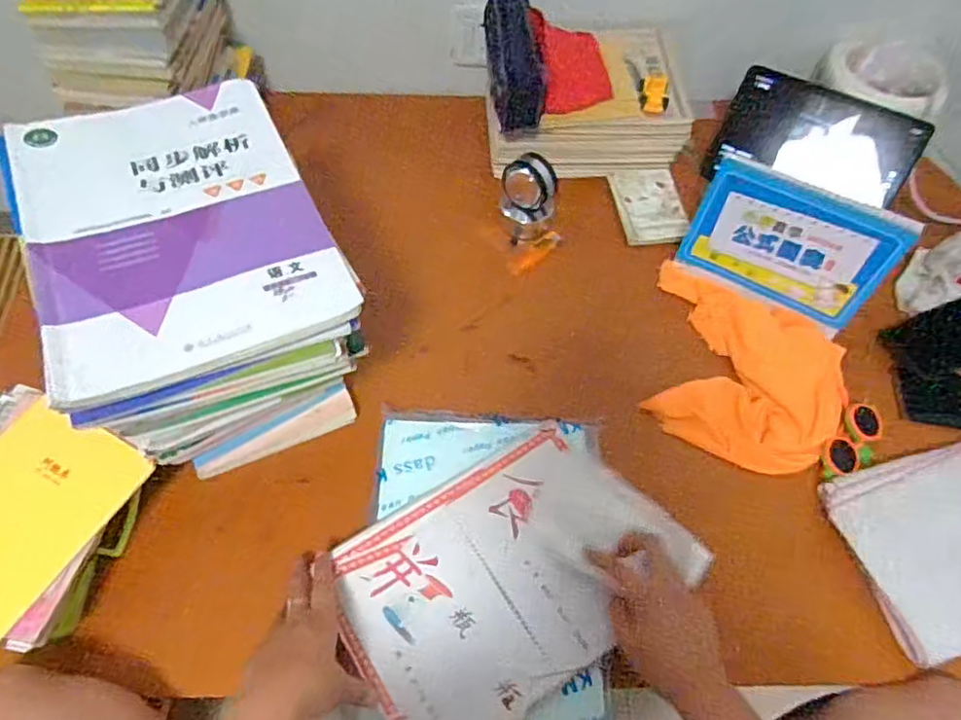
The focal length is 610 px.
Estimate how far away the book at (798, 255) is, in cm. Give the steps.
Edges: (702, 196), (885, 280)
True size ~ 23.0 cm
Size in the image = sqrt((885 - 702)**2 + (280 - 196)**2) = 201 px
Depth = focal length * true size / size in the image = 610 * 23.0 / 201 = 69.8 cm
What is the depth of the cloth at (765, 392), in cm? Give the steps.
Edges: (658, 285), (842, 364)
True size ~ 23.4 cm
Size in the image = sqrt((842 - 658)**2 + (364 - 285)**2) = 200 px
Depth = focal length * true size / size in the image = 610 * 23.4 / 200 = 71.4 cm
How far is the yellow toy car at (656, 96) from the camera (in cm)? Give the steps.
Edges: (654, 72), (654, 114)
True size ~ 5.5 cm
Size in the image = 114 - 72 = 42 px
Depth = focal length * true size / size in the image = 610 * 5.5 / 42 = 79.9 cm
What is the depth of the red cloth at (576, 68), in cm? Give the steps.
Edges: (534, 7), (550, 114)
True size ~ 13.8 cm
Size in the image = sqrt((550 - 534)**2 + (114 - 7)**2) = 108 px
Depth = focal length * true size / size in the image = 610 * 13.8 / 108 = 77.9 cm
